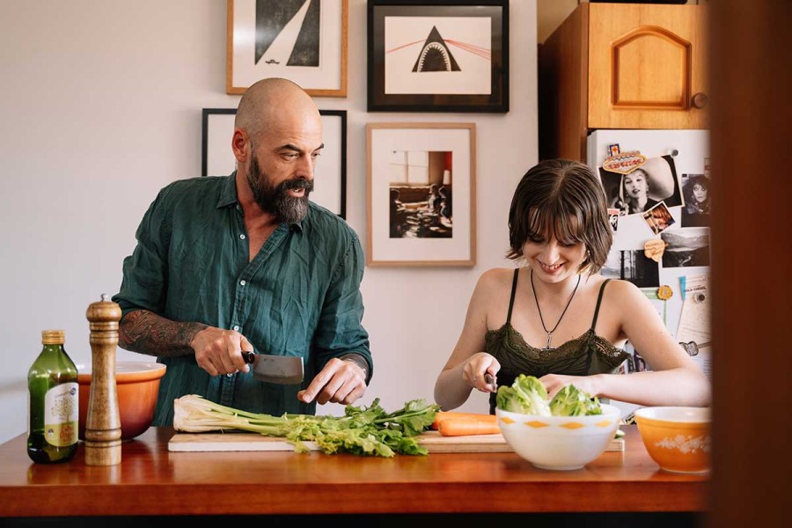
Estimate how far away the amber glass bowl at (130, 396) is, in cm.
161.7
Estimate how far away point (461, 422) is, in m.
1.67
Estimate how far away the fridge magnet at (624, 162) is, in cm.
309.2
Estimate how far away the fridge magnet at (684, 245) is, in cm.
309.2
